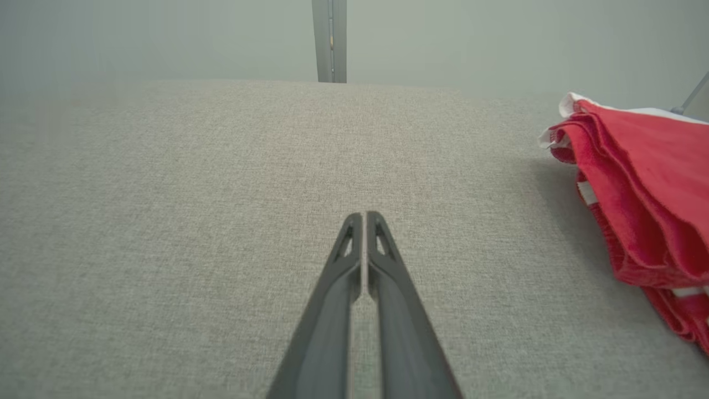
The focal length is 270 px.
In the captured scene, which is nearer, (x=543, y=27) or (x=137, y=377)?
(x=137, y=377)

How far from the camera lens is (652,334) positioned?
0.137 metres

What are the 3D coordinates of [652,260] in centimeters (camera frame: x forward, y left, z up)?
(13.1, -15.0, -3.2)

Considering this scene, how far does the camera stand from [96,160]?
242mm

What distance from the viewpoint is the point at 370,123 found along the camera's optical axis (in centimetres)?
28.5

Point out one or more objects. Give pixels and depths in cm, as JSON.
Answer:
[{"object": "red garment", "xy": [648, 182], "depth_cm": 13.5}]

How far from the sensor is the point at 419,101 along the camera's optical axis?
0.338m

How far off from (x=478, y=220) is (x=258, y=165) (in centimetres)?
17.7

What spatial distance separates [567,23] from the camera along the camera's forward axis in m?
0.574

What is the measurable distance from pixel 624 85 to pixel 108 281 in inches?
39.66

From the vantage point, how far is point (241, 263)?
0.165 metres

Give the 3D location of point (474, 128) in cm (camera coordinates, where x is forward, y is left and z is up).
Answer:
(28.5, -12.5, 7.3)

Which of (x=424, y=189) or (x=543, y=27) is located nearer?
(x=424, y=189)

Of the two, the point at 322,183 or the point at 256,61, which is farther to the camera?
the point at 256,61

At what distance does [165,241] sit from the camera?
0.575 ft

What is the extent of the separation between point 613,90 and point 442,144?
72.7cm

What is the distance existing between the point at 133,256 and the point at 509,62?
77.5cm

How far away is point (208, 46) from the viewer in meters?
0.637
